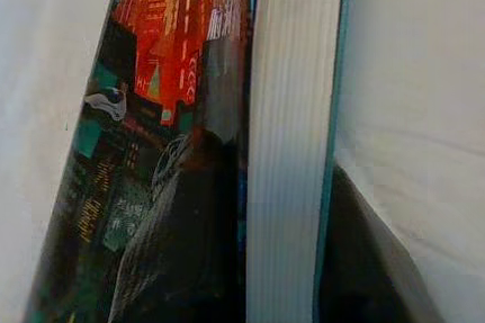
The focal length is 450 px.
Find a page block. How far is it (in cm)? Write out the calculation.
Pixel: (289, 124)
Endpoints: (250, 107), (328, 113)
Apparent size = sqrt((328 - 250)^2 + (113 - 107)^2) = 78 px
Physical size ≈ 1.1 cm
Depth = focal length * physical size / apparent size = 450 * 1.1 / 78 = 6.3 cm
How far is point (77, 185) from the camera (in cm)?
17.1
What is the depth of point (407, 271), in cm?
5.8
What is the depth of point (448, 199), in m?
0.161
